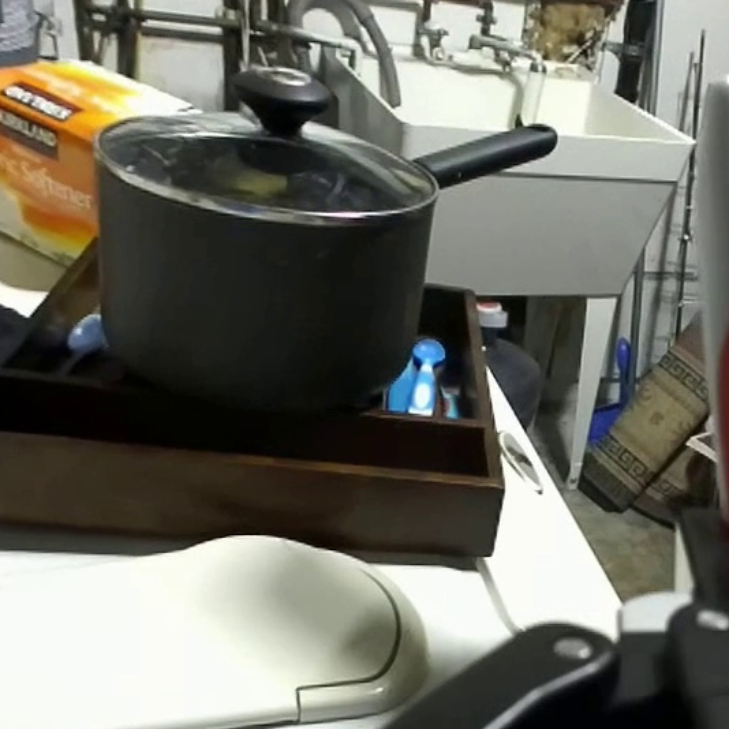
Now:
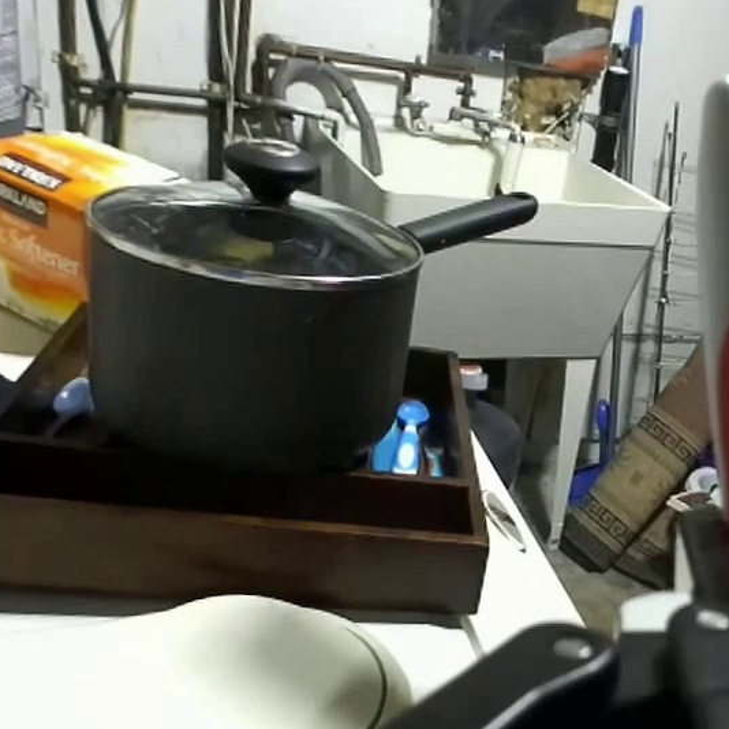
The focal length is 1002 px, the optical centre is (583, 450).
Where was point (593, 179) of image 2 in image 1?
[615, 111]
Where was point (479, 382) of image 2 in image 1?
[499, 320]
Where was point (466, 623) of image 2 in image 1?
[481, 565]
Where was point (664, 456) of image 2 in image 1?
[684, 396]
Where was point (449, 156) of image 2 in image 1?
[469, 86]
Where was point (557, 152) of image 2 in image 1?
[579, 82]
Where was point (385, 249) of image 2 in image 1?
[400, 183]
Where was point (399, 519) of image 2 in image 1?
[414, 461]
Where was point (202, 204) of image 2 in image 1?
[214, 135]
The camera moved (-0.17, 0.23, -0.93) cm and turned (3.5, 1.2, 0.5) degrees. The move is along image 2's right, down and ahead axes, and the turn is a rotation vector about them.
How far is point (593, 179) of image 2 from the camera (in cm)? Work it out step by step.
Same point in image 1: (615, 111)
Lens distortion: small
Corrected for the turn = (615, 111) rotated by (-3.5, -1.2, -0.5) degrees = (591, 178)
Disparity in x = 591 - 593 = -2 px, too small to triangulate
Depth ~ 233.4 cm
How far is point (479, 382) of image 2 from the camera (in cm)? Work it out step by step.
Same point in image 1: (499, 320)
Lens distortion: small
Corrected for the turn = (499, 320) rotated by (-3.5, -1.2, -0.5) degrees = (478, 382)
Disparity in x = 478 - 479 = -1 px, too small to triangulate
Depth ~ 220.1 cm
